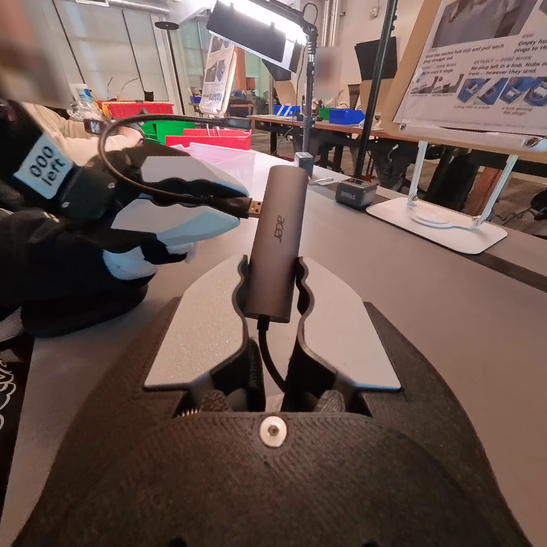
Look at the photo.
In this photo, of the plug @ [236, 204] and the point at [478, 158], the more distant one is the point at [478, 158].
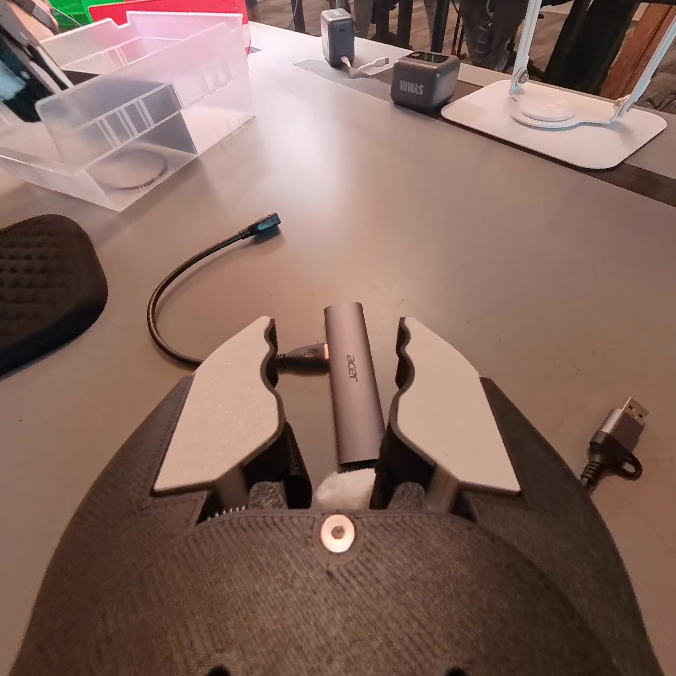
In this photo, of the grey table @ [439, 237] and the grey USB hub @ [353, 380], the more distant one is the grey table.
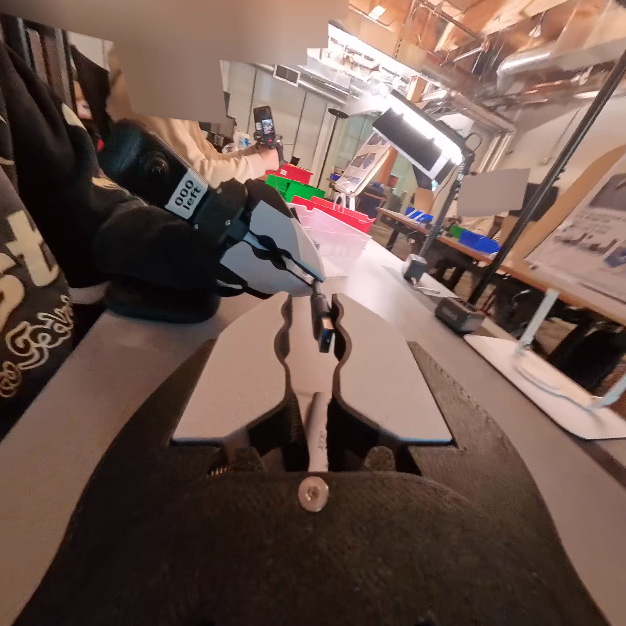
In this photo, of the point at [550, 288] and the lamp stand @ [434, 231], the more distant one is the lamp stand @ [434, 231].
